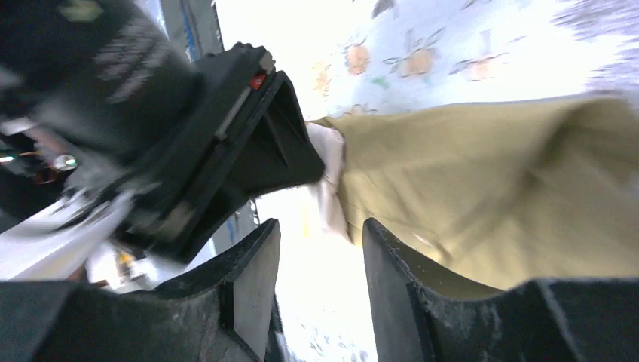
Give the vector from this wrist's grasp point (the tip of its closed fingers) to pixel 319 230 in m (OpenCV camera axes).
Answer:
(-0.001, 0.018, 0.109)

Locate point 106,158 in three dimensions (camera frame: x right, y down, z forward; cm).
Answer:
(-7.6, -0.9, 11.4)

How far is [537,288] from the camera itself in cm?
3.3

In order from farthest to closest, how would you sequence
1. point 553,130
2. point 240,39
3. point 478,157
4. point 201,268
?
point 240,39, point 478,157, point 553,130, point 201,268

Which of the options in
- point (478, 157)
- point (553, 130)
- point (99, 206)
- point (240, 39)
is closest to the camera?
point (99, 206)

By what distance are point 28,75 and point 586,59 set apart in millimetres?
184

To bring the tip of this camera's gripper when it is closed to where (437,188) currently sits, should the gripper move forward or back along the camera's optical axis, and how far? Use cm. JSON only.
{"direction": "forward", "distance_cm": 2.7}

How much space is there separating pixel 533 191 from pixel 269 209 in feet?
0.734

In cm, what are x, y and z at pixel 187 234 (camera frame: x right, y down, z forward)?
(-4.9, 1.8, 11.9)

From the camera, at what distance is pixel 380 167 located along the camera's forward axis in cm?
20.1

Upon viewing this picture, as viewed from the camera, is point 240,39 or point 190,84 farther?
point 240,39

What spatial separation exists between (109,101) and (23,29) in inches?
0.98

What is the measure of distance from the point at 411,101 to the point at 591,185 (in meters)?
0.089

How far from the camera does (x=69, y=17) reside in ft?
0.294

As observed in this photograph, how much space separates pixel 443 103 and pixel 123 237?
0.503 ft

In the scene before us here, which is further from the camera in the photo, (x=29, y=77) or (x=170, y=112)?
(x=170, y=112)

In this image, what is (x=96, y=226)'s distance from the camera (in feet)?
0.338

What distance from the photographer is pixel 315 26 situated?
0.715 feet

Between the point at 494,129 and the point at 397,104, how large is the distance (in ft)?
0.182

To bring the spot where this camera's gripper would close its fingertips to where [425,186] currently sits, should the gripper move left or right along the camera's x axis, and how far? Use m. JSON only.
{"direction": "right", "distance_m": 0.058}

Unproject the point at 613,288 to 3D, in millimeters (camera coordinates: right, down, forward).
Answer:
(30, 11, 33)

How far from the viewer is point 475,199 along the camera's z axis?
16.1 cm

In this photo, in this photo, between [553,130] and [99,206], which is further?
[553,130]

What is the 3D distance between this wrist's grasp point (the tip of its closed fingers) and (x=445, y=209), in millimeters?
72

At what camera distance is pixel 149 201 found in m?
0.106

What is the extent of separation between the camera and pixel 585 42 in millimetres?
120

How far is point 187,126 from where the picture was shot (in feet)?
0.368
